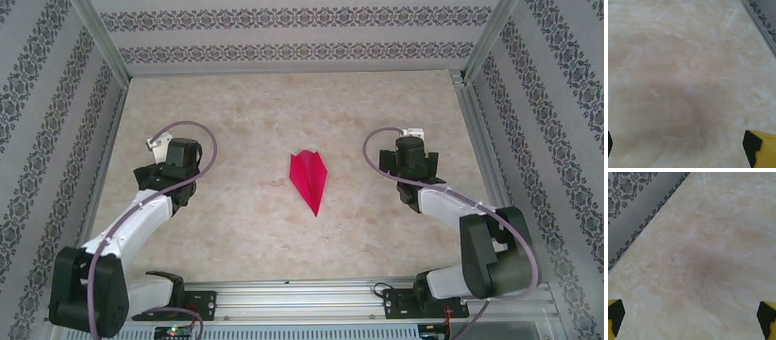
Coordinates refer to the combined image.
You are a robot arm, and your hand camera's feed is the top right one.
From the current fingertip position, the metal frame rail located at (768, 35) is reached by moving eight inches to the right, two inches up and ten inches forward.
